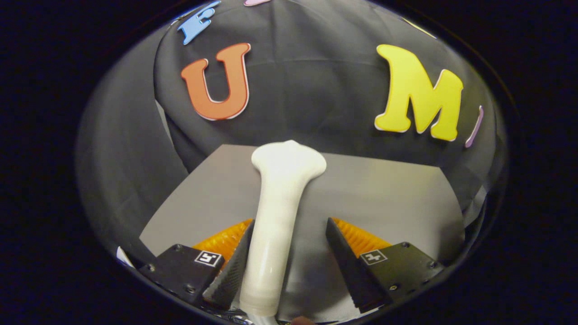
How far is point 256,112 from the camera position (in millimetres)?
406

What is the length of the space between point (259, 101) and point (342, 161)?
0.321 m

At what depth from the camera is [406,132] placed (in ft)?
1.074

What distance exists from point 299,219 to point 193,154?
0.606 m

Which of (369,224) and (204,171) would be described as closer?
(369,224)

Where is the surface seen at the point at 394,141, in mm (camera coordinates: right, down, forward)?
(309, -81, 360)

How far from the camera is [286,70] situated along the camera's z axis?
0.305 m

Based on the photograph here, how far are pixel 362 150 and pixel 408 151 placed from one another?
0.172 meters

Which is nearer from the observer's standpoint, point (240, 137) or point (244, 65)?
point (244, 65)

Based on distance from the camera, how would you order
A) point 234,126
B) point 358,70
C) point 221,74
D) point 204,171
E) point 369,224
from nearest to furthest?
point 369,224 → point 204,171 → point 358,70 → point 221,74 → point 234,126

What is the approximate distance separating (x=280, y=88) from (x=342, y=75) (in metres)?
0.173

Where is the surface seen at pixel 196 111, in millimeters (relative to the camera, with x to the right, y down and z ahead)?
(-358, -222, 413)

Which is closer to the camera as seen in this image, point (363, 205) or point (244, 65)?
point (363, 205)

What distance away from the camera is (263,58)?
0.284 m

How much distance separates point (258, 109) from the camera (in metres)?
0.399

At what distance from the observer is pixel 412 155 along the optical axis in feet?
1.204

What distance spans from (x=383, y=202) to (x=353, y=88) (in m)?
0.325

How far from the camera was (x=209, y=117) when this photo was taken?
428 millimetres

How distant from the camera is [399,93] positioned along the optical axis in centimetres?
24.7

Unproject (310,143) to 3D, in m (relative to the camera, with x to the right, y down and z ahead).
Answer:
(0.053, -0.072, 0.440)

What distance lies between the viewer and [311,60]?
10.87 inches

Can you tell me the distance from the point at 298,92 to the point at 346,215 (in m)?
0.354

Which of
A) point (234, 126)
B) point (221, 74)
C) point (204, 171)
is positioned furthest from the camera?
point (234, 126)
